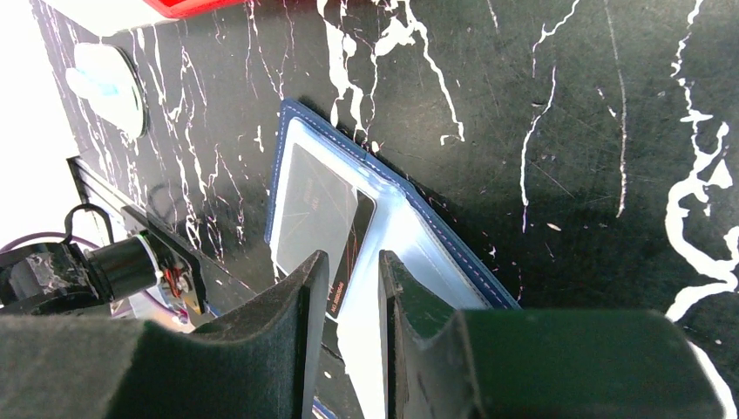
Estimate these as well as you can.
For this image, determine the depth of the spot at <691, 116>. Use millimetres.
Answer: 93
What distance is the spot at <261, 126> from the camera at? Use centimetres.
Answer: 22.0
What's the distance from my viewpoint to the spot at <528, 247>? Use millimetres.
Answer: 133
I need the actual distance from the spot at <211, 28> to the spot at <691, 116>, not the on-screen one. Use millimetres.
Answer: 234
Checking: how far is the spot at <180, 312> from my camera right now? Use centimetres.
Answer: 46.5
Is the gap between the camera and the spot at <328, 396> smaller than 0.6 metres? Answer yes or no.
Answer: yes
